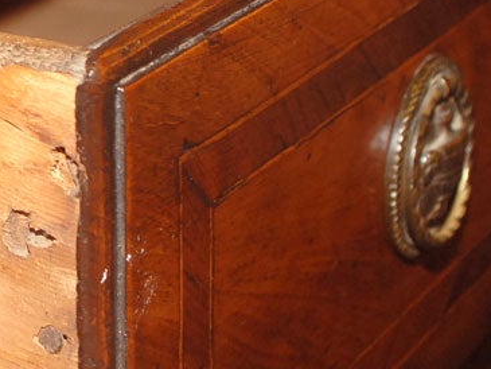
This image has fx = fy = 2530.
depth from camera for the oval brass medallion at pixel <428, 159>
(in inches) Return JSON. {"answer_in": 34.6}
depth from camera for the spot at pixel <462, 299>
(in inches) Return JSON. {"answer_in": 38.6}
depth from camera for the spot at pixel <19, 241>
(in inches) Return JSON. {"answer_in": 28.2}
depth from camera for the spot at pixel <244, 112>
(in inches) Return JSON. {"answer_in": 29.9}
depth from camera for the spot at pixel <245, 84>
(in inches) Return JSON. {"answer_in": 29.8}
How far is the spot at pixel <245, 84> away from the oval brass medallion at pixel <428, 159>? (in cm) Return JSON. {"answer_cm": 14.6}
